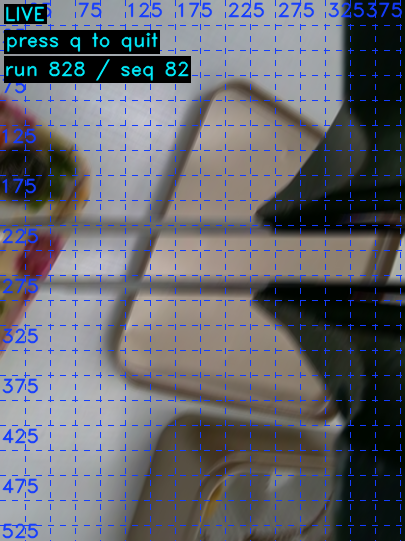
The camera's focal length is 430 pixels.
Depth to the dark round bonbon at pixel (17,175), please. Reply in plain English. 0.190 meters from the camera.
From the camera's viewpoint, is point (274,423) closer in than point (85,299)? No
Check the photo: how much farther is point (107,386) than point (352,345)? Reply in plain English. Just about 0.176 meters.
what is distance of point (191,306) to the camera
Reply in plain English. Somewhere near 0.258 meters.
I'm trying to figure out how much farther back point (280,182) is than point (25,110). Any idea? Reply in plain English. 0.073 meters.
